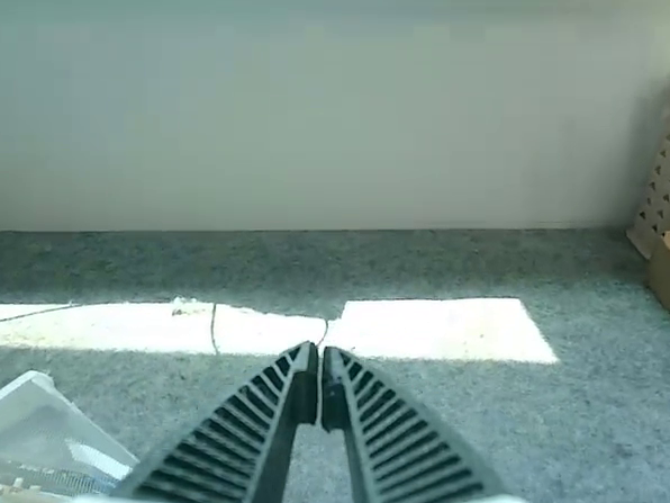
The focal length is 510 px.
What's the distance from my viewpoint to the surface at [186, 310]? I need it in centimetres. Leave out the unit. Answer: 43.8
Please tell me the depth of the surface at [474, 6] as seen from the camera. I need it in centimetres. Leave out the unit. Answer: 42.4
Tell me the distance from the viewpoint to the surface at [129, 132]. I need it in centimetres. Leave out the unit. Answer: 48.7
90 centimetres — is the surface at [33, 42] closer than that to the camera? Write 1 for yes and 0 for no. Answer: 1
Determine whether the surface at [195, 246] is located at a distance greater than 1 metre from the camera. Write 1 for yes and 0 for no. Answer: 0
